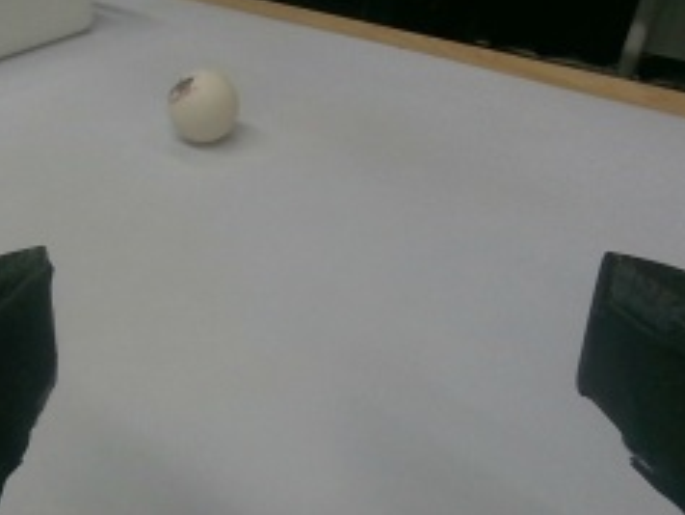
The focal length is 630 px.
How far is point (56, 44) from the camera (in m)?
0.50
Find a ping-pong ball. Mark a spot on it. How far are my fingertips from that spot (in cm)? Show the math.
Where the fingertips would meet: at (303, 285), depth ≈ 11.2 cm
Ping-pong ball: at (206, 94), depth ≈ 33.6 cm
Forward = object depth − fingertip depth = 33.6 − 11.2 = 22.4 cm
Right of the fingertips ≈ -3.4 cm
Down from the fingertips ≈ -8.9 cm
Straight-line distance = √(forward² + right² + down²) = √(22.4² + (-3.4)² + (-8.9)²) = 24.3 cm
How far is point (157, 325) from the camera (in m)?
0.25
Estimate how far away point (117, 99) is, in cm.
41.4
